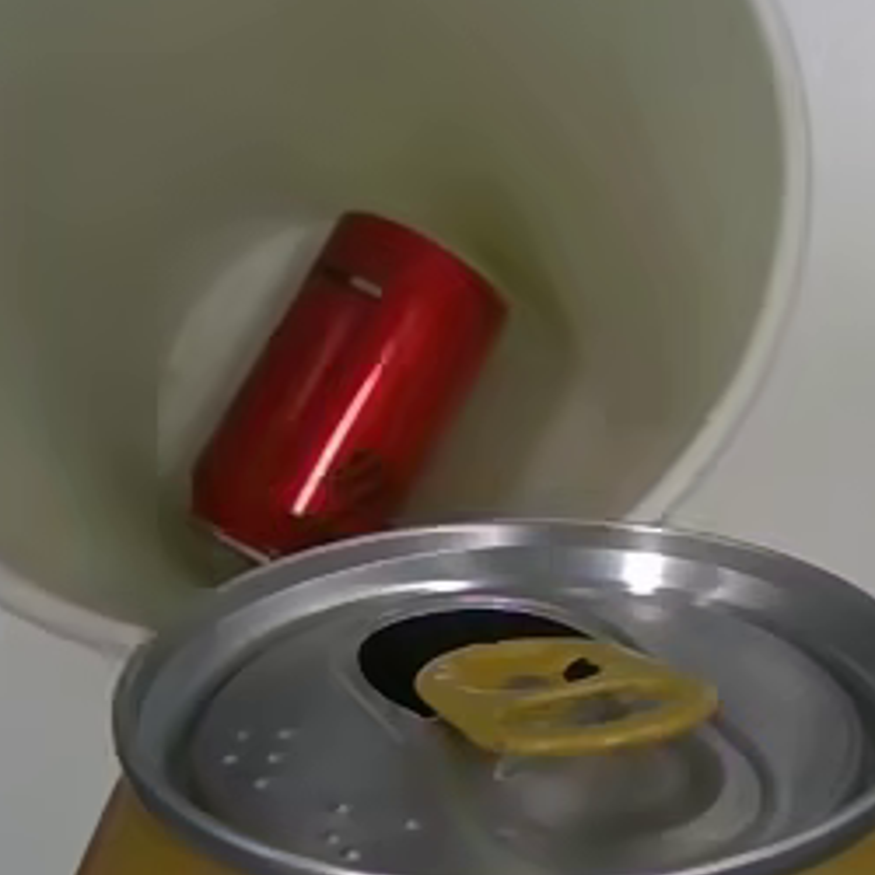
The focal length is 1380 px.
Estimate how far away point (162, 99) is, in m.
0.399
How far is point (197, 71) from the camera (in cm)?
39.9
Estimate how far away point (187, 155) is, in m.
0.427
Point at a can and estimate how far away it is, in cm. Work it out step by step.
Pixel: (337, 418)
Edges: (256, 556), (438, 245)
Apparent size = √((438 - 256)² + (556 - 245)²) = 360 px
Physical size ≈ 11.3 cm
Depth = focal length × physical size / apparent size = 1380 × 11.3 / 360 = 43.3 cm
